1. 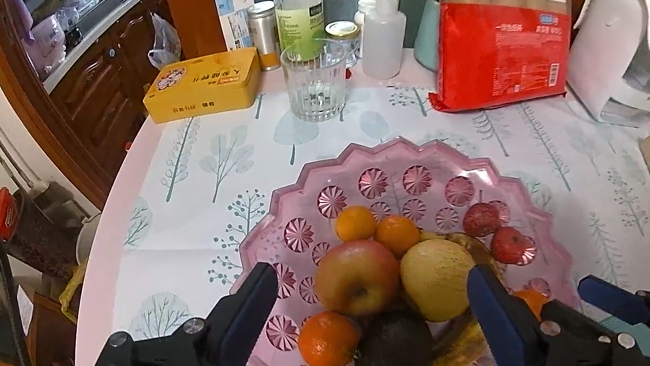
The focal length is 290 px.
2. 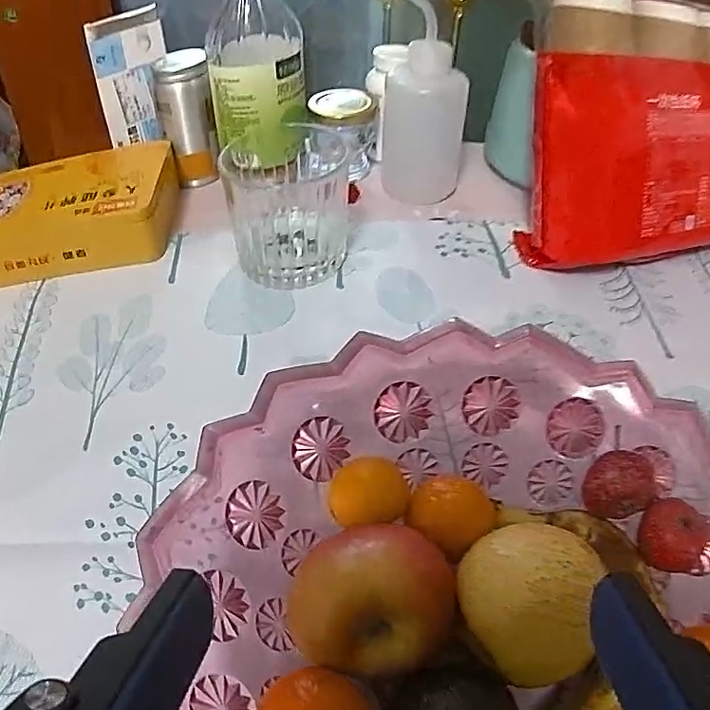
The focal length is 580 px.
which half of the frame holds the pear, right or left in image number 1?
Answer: Right.
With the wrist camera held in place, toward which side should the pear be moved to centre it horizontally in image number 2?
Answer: Left.
